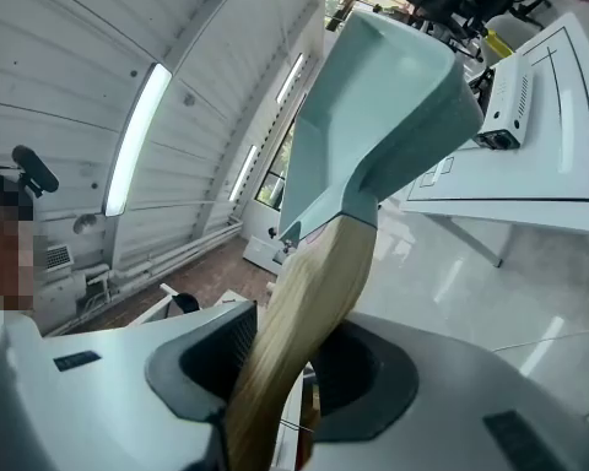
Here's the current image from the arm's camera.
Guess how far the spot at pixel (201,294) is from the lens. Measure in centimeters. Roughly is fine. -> About 260 centimeters.
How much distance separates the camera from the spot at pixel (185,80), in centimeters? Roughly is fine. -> About 139 centimeters.
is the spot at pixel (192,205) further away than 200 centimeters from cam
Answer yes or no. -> Yes.
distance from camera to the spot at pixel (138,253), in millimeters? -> About 2110 millimeters.
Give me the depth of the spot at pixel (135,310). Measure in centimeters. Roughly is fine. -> About 168 centimeters.
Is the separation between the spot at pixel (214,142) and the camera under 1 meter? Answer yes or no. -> No.
